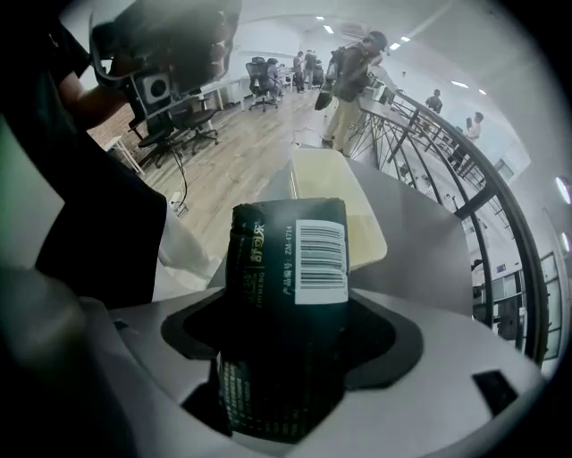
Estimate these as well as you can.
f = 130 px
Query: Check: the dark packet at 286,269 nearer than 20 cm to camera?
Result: yes
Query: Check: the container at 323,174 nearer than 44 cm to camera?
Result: yes
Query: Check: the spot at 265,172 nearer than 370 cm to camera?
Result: yes
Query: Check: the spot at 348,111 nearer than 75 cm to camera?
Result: no
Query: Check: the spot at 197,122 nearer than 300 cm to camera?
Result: yes
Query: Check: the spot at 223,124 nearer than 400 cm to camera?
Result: yes
